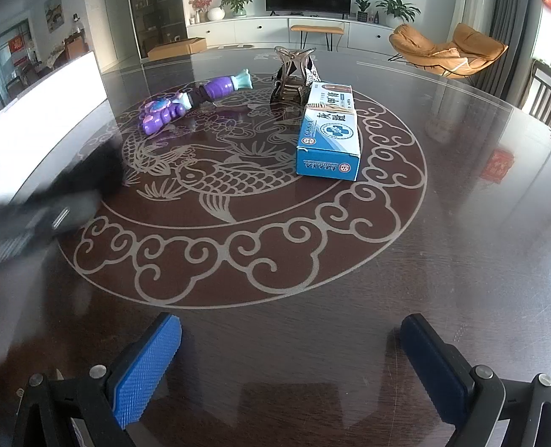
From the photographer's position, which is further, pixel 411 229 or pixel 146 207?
pixel 146 207

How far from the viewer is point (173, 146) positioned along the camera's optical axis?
0.22 metres

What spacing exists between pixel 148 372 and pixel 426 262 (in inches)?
5.88

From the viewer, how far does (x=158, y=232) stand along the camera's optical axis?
0.15 metres

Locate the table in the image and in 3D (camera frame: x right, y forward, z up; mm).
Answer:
(475, 246), at (133, 136, -14)

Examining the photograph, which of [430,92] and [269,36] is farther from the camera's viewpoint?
[269,36]

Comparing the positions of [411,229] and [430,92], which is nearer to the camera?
[411,229]

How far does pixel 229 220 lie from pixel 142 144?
0.15 m

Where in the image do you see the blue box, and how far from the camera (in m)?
[329,133], 0.171 m

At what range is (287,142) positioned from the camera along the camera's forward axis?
209 millimetres

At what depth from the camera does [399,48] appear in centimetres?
144.2

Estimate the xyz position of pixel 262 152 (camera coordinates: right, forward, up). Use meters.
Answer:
(-0.010, 0.201, 0.056)

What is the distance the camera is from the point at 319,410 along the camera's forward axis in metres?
0.09

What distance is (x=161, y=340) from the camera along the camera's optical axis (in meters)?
0.09

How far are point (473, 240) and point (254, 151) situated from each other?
0.18m

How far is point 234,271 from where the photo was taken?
135mm

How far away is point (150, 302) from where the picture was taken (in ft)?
0.41

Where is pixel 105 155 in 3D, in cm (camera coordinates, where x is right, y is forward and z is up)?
(-17.9, 22.4, 7.4)

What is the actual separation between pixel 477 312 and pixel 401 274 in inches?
2.15
